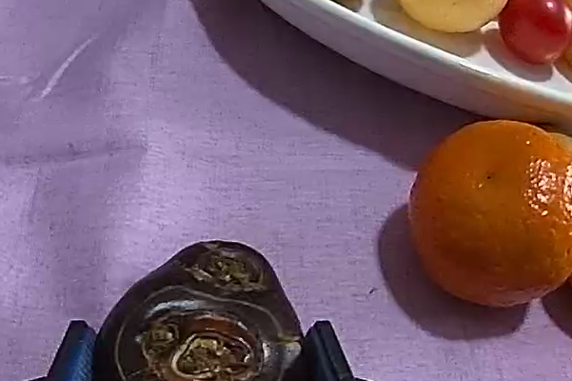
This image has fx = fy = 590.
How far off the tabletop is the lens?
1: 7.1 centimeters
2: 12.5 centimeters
2
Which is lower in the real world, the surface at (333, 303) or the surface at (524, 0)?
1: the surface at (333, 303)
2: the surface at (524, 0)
1
